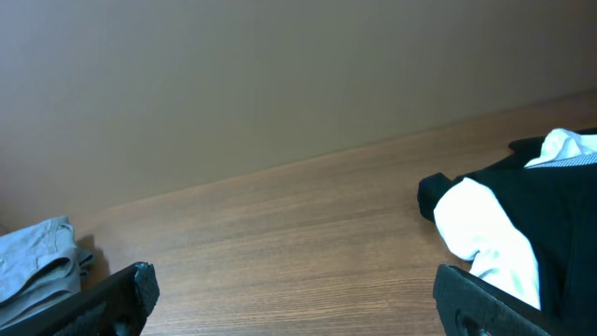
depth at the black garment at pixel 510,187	34 cm
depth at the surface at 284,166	65 cm
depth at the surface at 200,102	61 cm
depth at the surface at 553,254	27 cm
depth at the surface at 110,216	71 cm
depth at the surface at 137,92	61 cm
